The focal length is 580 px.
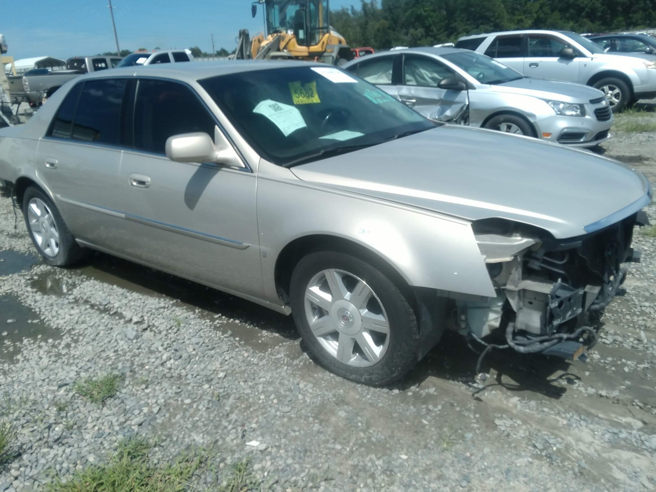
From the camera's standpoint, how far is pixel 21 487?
2623mm

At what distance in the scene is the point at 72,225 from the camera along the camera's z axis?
4.77 m

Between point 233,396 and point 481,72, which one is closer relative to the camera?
point 233,396

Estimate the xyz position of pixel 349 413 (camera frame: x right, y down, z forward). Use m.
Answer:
(0.11, 0.85, 2.97)

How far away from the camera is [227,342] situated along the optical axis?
375 cm

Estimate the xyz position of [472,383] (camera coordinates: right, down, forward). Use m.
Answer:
(0.78, 0.74, 3.18)

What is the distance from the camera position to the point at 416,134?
388 centimetres

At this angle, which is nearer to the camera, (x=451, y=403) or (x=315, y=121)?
(x=451, y=403)

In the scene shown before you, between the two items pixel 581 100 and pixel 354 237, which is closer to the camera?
pixel 354 237

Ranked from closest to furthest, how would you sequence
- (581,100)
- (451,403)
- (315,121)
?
(451,403) → (315,121) → (581,100)

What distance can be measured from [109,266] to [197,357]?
7.10 feet

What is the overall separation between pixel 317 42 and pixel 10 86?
507 inches

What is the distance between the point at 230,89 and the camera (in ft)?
12.1

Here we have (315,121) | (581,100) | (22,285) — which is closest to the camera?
(315,121)

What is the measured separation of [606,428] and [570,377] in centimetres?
44

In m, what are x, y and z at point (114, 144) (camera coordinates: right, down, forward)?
(-1.54, -0.73, 4.18)

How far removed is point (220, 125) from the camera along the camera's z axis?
138 inches

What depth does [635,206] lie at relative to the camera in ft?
9.70

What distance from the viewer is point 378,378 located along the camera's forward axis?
3071 mm

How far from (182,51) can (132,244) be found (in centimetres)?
1720

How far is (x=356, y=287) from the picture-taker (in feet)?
9.81

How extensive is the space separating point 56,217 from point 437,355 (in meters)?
3.41

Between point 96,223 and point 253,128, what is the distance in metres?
1.74
